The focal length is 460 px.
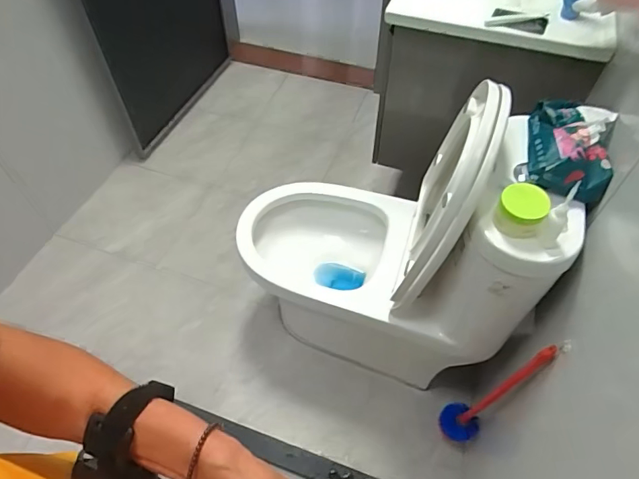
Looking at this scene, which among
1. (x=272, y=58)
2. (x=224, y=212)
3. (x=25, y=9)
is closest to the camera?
(x=25, y=9)

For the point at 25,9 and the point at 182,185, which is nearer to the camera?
the point at 25,9

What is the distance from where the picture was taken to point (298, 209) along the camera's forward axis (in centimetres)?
130.2

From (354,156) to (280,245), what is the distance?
2.391 ft

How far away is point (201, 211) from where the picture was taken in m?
1.704

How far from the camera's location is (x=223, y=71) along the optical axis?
2.186 metres

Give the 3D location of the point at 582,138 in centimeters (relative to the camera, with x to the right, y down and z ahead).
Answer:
(44.2, -17.0, 76.7)

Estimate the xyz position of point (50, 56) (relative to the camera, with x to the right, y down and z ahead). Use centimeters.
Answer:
(-86.0, -58.6, 145.9)

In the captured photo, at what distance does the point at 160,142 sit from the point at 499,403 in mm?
1582

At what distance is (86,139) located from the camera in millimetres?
1724

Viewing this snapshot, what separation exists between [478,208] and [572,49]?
1.680 ft

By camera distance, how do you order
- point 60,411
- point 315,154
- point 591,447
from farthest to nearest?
point 315,154 > point 591,447 > point 60,411

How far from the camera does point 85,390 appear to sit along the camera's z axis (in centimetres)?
32.2

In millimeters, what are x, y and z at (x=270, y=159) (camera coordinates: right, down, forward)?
(-201, -331, 1879)

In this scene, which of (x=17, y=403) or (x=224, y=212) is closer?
(x=17, y=403)

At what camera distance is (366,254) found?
128.2cm

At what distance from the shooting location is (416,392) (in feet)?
4.197

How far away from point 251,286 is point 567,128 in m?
1.023

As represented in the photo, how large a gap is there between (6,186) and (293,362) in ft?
3.417

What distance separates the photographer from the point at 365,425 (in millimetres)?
1274

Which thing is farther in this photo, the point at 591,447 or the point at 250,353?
the point at 250,353

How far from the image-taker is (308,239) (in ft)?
4.315

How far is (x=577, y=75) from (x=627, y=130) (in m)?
0.306
